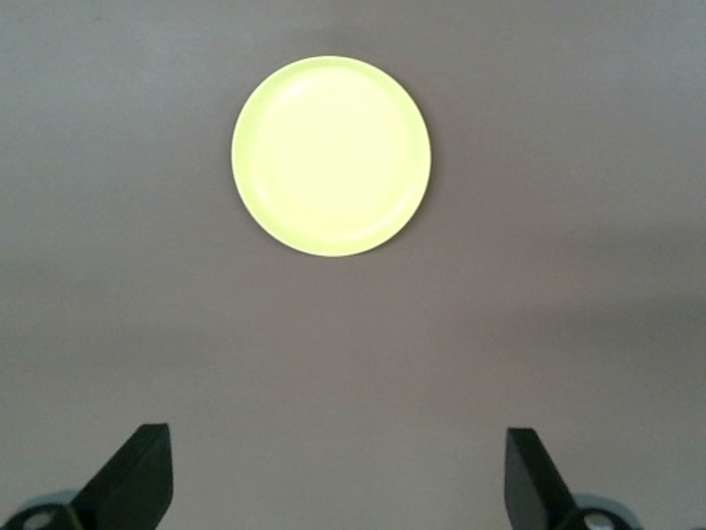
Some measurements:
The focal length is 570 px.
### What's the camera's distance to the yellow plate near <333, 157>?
0.541 meters

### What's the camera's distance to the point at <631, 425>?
0.583 meters

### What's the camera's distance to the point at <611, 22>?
0.488 meters

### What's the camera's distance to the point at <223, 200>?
0.568 meters

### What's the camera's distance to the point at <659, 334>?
0.555 meters

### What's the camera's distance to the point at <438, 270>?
0.563 meters

